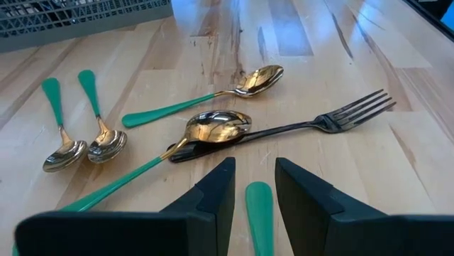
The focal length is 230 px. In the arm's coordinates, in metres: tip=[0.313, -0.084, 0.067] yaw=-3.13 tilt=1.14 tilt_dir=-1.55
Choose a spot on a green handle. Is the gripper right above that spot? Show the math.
Green handle: pixel (260, 216)
Going straight down, the gripper lands at: (246, 228)
Offset right in the picture: about 0.010 m
Offset up in the picture: about 0.008 m
Picture right, in the arm's axes = (cos(yaw), sin(yaw)) = (cos(-3.13), sin(-3.13)) = (-1.000, -0.012)
Picture up, in the arm's axes = (-sin(yaw), cos(yaw)) = (0.012, -1.000)
Move = offset right * picture right + offset up * picture up = 0.010 * (-1.000, -0.012) + 0.008 * (0.012, -1.000) = (-0.010, -0.008) m
New position = tip + move = (0.313, -0.084) + (-0.010, -0.008) = (0.303, -0.092) m
Distance to move = sqrt((-0.010)^2 + (-0.008)^2) = 0.013 m
Lined up (within 0.02 m)? 0.013 < 0.02, so yes
